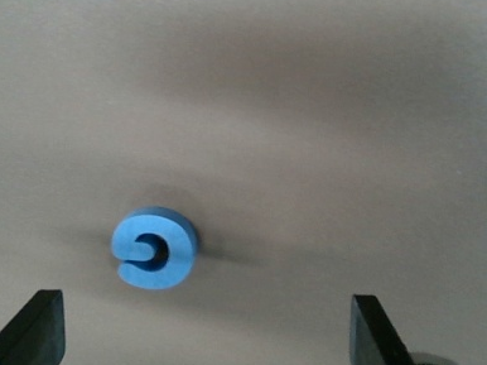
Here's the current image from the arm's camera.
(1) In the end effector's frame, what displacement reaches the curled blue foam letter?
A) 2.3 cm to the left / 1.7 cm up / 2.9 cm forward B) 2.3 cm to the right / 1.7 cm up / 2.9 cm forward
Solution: A)
